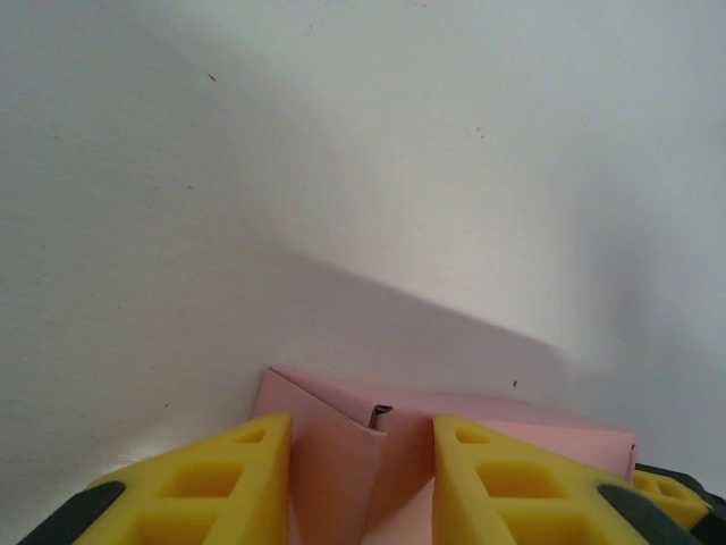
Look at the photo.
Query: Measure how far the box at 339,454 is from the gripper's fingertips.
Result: 1.2 cm.
